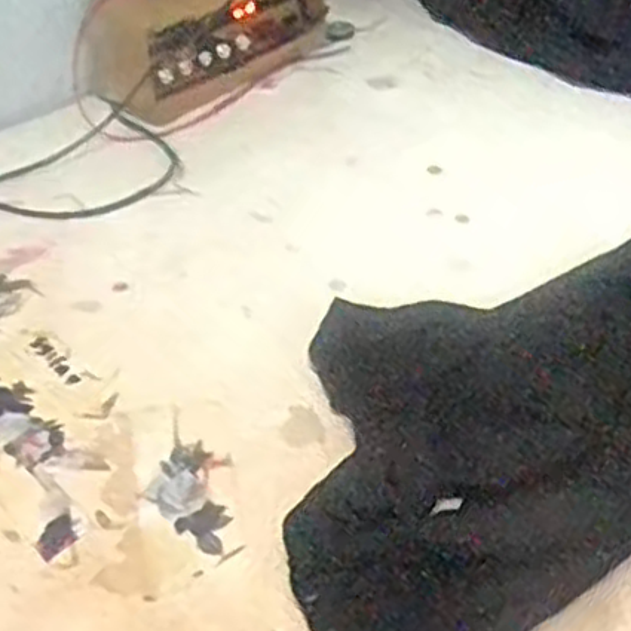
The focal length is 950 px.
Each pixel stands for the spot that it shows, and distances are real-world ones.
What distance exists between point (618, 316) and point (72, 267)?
313mm

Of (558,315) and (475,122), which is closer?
(558,315)

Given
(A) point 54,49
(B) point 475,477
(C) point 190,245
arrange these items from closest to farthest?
1. (B) point 475,477
2. (C) point 190,245
3. (A) point 54,49

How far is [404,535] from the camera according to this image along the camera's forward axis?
0.384 metres

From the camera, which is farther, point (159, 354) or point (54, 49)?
point (54, 49)

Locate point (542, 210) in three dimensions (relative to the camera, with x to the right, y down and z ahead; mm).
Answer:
(143, -66, 591)

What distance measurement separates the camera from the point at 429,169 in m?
0.630

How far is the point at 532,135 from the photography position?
0.648 meters

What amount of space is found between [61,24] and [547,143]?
1.254 feet

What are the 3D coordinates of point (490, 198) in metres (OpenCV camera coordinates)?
(0.112, -0.075, 0.604)

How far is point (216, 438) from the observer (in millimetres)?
462

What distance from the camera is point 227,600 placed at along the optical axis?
398 millimetres

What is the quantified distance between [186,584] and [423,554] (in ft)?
0.334

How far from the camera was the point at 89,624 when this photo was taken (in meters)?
0.392

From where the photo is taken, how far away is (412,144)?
25.52 inches

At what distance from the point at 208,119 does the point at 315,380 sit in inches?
10.49

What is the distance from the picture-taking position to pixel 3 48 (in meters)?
0.690

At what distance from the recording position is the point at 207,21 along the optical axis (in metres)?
0.681

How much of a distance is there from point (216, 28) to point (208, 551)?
41.4cm

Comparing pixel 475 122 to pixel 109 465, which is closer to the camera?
pixel 109 465

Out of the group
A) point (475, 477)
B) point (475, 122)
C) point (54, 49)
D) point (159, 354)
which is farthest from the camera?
point (54, 49)

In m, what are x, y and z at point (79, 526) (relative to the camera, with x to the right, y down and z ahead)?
(-0.105, 0.093, 0.430)

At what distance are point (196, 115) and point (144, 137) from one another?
46mm
